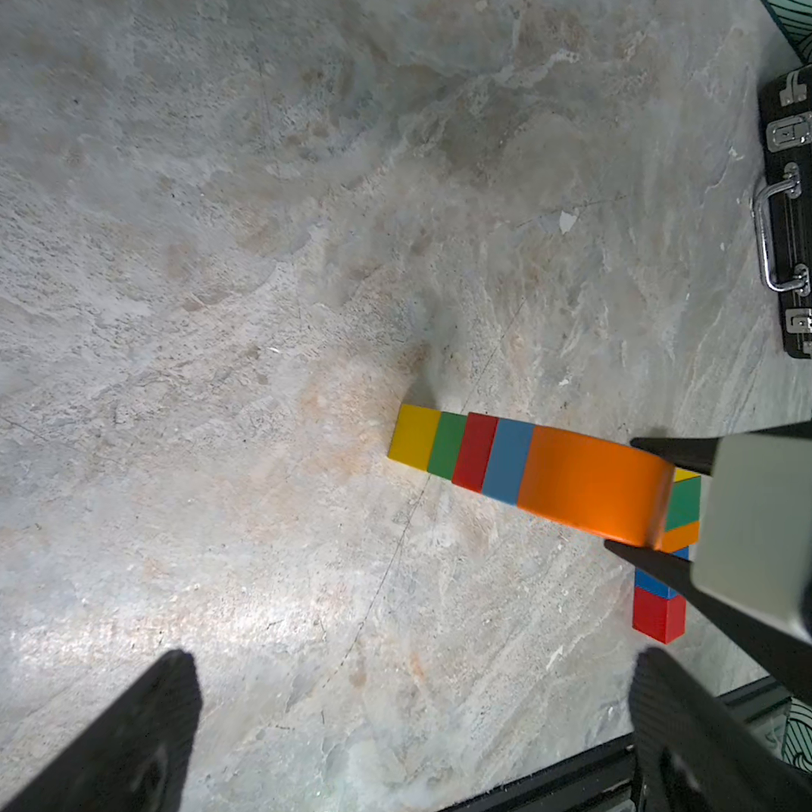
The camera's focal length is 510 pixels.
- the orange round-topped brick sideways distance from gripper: Right: 6.6 cm
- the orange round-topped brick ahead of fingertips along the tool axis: 8.8 cm
